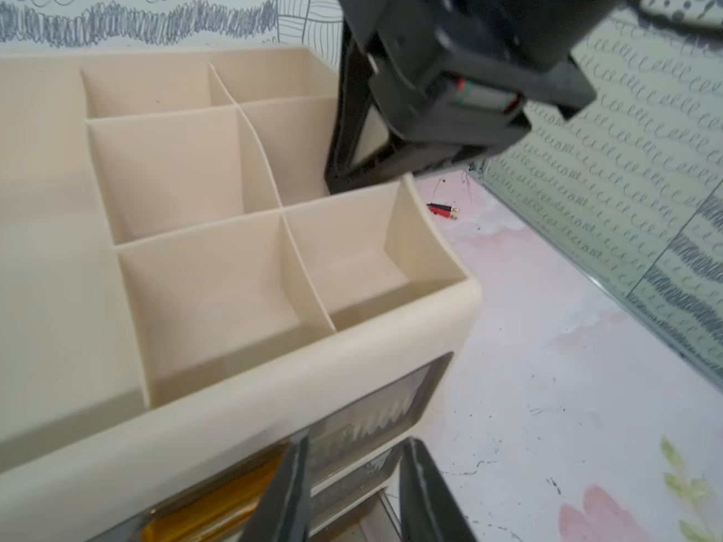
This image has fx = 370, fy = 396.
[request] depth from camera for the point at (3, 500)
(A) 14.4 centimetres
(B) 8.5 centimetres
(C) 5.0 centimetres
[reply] B
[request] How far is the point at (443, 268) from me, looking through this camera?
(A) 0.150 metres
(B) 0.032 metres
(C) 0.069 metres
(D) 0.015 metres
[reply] A
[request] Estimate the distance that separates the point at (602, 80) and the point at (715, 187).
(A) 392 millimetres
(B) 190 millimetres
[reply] B
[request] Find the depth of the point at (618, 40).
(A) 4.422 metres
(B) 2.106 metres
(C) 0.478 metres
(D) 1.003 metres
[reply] C
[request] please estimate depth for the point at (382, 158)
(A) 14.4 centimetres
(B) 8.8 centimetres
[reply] A
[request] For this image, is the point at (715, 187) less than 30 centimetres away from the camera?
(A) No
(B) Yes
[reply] A
